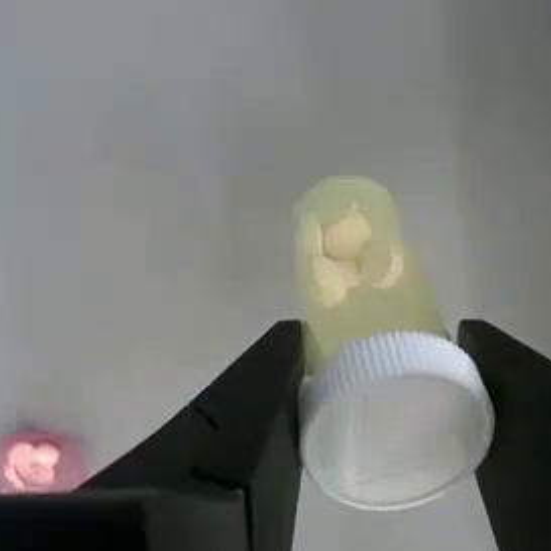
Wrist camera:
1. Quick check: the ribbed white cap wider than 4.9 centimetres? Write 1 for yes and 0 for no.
0
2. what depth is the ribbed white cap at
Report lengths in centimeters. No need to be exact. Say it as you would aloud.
eight centimetres
